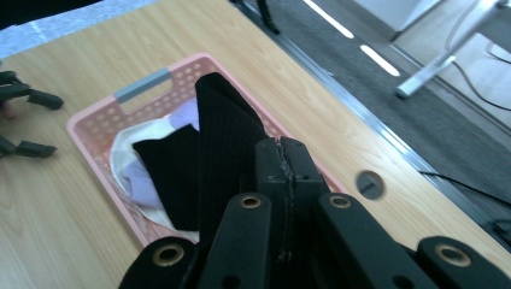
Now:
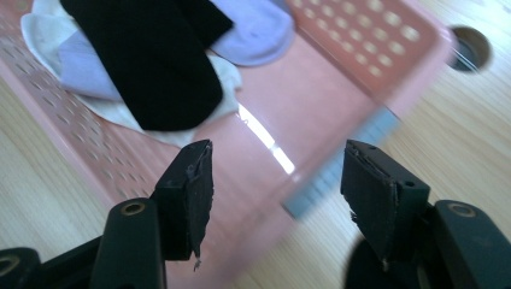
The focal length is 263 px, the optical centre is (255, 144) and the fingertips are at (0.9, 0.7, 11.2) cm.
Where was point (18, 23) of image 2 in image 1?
[104, 154]
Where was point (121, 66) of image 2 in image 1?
[165, 187]
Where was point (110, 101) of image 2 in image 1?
[153, 208]
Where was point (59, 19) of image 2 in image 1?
[127, 152]
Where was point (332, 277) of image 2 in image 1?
out of view
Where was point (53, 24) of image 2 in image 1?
[122, 154]
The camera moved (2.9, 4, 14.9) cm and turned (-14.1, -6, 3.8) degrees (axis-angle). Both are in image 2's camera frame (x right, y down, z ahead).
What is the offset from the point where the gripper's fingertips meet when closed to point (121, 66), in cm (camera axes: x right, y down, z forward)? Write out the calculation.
Match in image 1: (165, 187)
Lens distortion: small
With the camera's turn undone = (165, 187) rotated by (14.1, 6, -3.8) degrees = (197, 126)
Parallax in x = 197 − 121 = 76 px
Pixels from centre = 197 − 255 = -58 px
Depth = (focal length × move right − pixels from centre × move ahead) / parallax = (263 × 2.9 − (-58) × 14.9) / 76 = (762.7 − (-864.2)) / 76 = 1626.9 / 76 = 21.4 cm
Right of the camera = (x − centre x) × depth / focal length = (121 − 255) × 21.4 / 263 = -10.9 cm
Down from the camera = (y − centre y) × depth / focal length = (66 − 144) × 21.4 / 263 = -6.3 cm
Offset = (right, down, depth) − fingertips = (-10.9, -6.3, 21.4) − (0.9, 0.7, 11.2) = (-11.8, -7.0, 10.2) cm
Is that point where the fingertips would close? no
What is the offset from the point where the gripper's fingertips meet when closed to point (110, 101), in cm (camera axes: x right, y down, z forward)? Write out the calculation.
Match in image 1: (153, 208)
Lens distortion: small
With the camera's turn undone = (153, 208) rotated by (14.1, 6, -3.8) degrees = (188, 146)
Parallax in x = 188 − 110 = 78 px
Pixels from centre = 188 − 255 = -67 px
Depth = (focal length × move right − pixels from centre × move ahead) / parallax = (263 × 2.9 − (-67) × 14.9) / 78 = (762.7 − (-998.3)) / 78 = 1761 / 78 = 22.6 cm
Right of the camera = (x − centre x) × depth / focal length = (110 − 255) × 22.6 / 263 = -12.5 cm
Down from the camera = (y − centre y) × depth / focal length = (101 − 144) × 22.6 / 263 = -3.7 cm
Offset = (right, down, depth) − fingertips = (-12.5, -3.7, 22.6) − (0.9, 0.7, 11.2) = (-13.4, -4.4, 11.4) cm
Is that point where the fingertips would close? no
